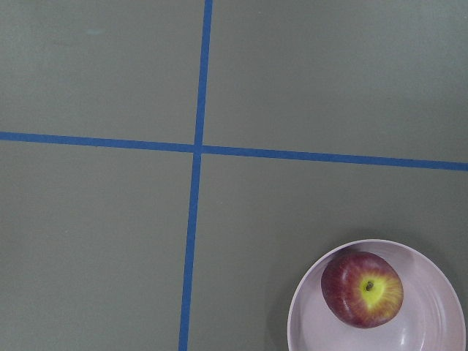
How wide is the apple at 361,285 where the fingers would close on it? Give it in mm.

79 millimetres

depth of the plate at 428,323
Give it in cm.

39.7 centimetres

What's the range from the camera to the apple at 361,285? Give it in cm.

33.8 centimetres

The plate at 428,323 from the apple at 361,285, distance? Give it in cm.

13.3 centimetres

